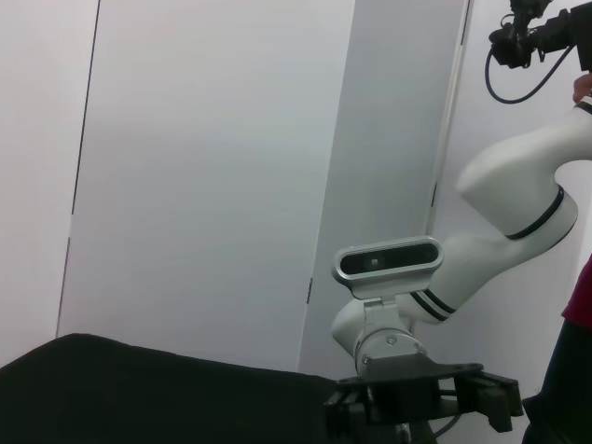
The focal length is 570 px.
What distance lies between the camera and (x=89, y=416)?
633 millimetres

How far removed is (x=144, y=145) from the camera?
864 mm

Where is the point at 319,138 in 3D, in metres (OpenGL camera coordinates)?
(0.037, 0.134, -0.907)

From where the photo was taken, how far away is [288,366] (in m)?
0.935

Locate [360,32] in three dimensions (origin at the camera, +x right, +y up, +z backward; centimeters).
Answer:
(10.4, 30.9, -93.1)

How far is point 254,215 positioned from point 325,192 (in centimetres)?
12.8

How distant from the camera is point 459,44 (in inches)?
39.37

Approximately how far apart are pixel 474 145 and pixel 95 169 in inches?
25.45

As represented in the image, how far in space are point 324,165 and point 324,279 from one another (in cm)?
19.0

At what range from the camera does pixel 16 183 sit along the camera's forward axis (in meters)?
0.701

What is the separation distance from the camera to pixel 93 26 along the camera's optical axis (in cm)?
85.4

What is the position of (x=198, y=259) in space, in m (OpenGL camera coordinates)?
(-0.154, -0.059, -0.888)

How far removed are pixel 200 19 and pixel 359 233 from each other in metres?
0.425

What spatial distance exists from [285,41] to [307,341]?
0.485 metres

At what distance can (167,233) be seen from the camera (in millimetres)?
876

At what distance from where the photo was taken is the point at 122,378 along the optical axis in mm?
746

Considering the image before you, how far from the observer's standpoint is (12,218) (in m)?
0.702

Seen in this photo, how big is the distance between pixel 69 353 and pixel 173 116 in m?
0.377

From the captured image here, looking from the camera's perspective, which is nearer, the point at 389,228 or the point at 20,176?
the point at 20,176
